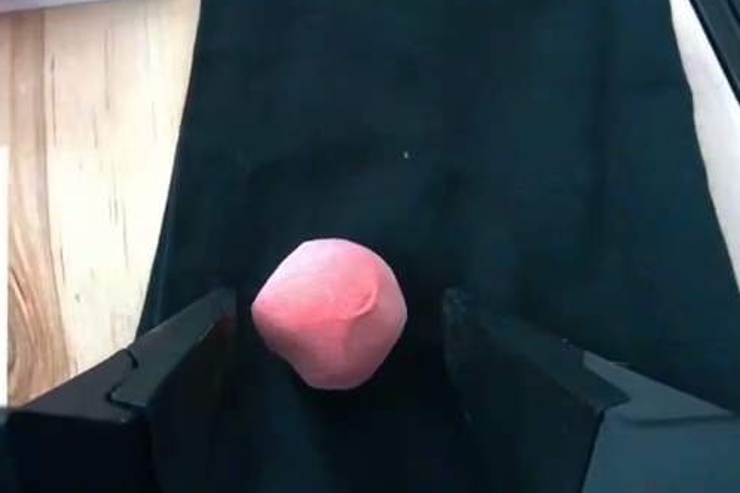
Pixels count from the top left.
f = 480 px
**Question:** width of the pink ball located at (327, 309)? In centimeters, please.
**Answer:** 3.0

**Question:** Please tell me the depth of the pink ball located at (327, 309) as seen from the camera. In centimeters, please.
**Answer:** 9.9

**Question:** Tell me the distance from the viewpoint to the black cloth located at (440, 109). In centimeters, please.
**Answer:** 13.8

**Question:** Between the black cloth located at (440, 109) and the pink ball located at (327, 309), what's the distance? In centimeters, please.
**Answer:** 7.3

